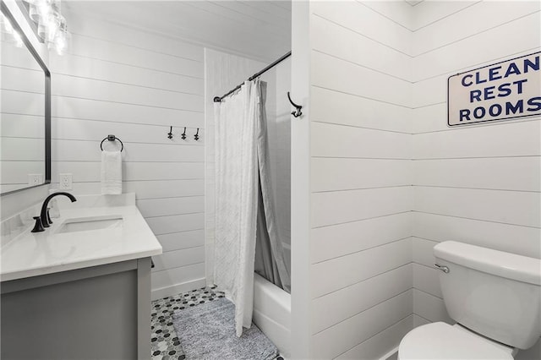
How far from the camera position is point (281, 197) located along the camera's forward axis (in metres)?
2.07

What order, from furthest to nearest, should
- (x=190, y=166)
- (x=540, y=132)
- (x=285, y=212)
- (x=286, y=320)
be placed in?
(x=190, y=166)
(x=285, y=212)
(x=286, y=320)
(x=540, y=132)

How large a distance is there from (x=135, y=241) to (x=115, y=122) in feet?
4.66

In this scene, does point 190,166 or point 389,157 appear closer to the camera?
point 389,157

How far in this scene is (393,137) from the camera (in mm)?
1536

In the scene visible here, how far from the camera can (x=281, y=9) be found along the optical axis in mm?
1893

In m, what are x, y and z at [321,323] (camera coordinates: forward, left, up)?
(1.24, -0.25, -0.71)

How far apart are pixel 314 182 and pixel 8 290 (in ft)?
3.91

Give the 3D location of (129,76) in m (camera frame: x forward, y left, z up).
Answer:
(2.15, 1.22, 0.90)

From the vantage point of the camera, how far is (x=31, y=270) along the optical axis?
2.70ft

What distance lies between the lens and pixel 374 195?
1.44 m

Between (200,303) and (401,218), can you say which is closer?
(401,218)

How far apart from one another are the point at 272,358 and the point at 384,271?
889 millimetres

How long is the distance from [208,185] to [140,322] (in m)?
1.60

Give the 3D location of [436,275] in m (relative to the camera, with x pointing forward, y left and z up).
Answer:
(1.55, -1.04, -0.60)

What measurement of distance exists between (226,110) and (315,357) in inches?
75.8

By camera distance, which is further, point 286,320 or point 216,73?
point 216,73

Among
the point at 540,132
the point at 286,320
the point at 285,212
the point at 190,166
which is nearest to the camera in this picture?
the point at 540,132

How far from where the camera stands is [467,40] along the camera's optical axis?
1.40 meters

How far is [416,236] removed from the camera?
1653 millimetres

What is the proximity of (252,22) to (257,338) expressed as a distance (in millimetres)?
2454

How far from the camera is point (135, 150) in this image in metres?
2.18

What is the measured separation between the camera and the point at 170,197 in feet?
7.70
